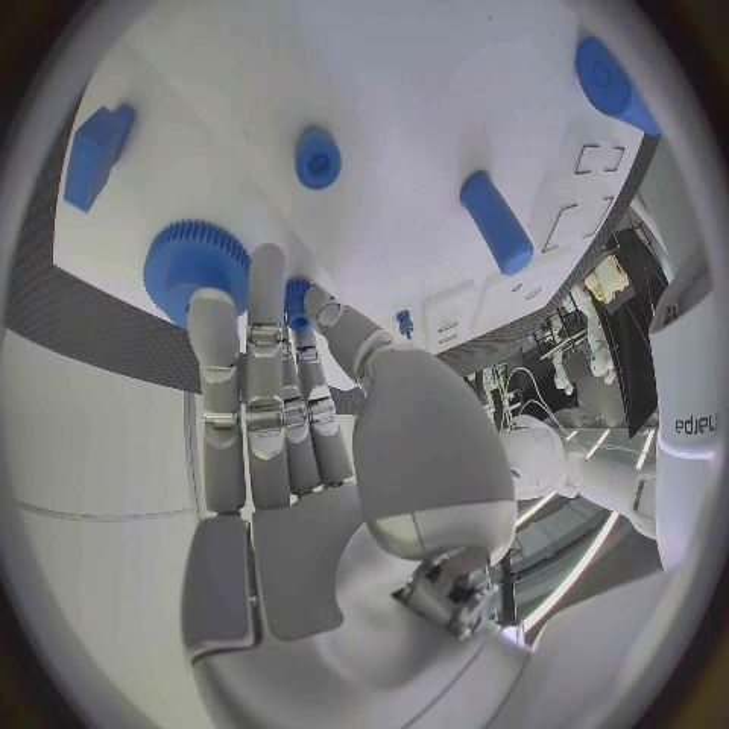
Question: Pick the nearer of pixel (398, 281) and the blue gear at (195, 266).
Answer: The blue gear at (195, 266).

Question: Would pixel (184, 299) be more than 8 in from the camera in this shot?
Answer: No.

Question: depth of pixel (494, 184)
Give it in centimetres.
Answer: 7.7 cm.

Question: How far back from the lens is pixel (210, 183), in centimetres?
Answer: 5.7 cm.

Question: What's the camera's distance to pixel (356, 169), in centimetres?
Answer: 6.9 cm.

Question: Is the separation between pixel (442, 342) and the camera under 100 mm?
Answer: No.

